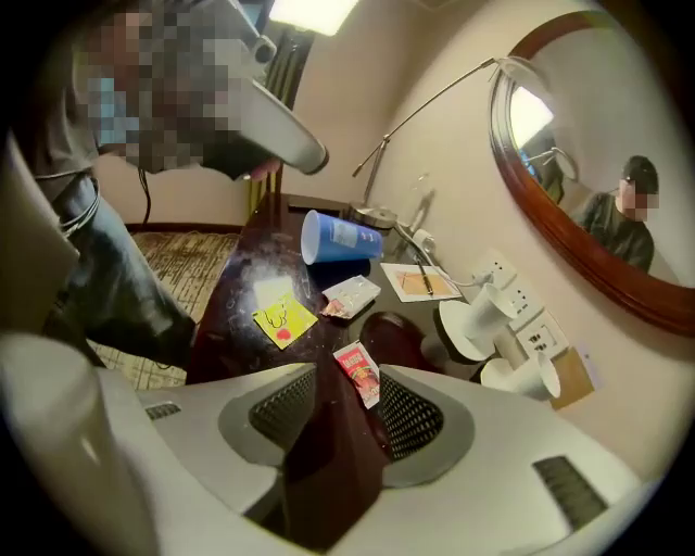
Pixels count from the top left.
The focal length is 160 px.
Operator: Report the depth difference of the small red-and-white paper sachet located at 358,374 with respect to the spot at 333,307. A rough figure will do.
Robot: -5 cm
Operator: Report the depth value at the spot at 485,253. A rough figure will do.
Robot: 34 cm
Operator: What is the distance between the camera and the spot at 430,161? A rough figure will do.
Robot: 51 cm
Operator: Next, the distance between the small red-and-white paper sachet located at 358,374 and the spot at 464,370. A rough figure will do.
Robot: 19 cm
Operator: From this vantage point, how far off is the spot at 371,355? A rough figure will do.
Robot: 21 cm
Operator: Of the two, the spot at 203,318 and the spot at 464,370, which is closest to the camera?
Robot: The spot at 203,318
